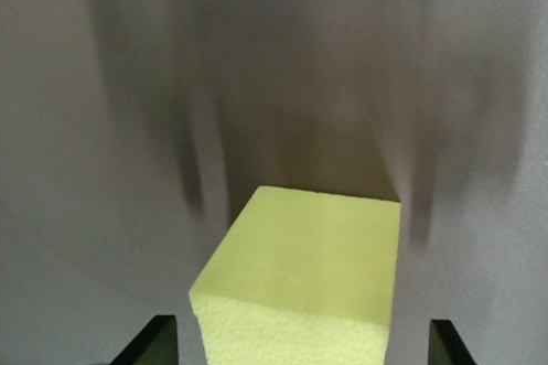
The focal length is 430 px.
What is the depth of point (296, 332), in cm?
12.2
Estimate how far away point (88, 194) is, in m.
0.213
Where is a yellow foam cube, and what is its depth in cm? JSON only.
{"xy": [291, 296], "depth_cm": 12.3}
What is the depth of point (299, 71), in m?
0.151
